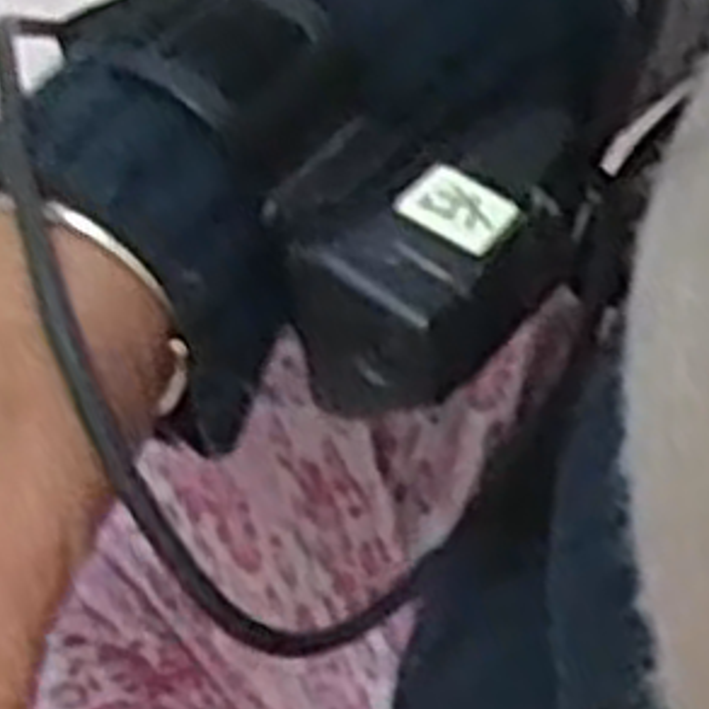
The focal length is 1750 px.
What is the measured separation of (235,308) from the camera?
1.018 ft

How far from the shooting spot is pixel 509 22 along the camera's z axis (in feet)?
1.092

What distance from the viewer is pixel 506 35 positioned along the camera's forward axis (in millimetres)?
334

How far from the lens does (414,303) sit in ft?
0.942

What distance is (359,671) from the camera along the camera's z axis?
45.2 centimetres

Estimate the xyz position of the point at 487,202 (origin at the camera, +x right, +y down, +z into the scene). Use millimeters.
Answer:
(23, -27, 307)

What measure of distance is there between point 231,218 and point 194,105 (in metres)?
0.021

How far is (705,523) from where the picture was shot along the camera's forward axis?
0.818 feet

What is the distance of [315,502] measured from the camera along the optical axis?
0.450 m

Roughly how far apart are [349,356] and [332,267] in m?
0.016

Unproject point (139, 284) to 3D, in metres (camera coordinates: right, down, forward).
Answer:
(-0.037, -0.012, 0.299)

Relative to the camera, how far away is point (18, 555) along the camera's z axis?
277mm

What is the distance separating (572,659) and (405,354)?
7.2 centimetres

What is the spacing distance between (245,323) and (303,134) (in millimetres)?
36

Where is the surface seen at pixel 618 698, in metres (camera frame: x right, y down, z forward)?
(0.042, 0.055, 0.297)

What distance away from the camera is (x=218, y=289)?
0.999 feet
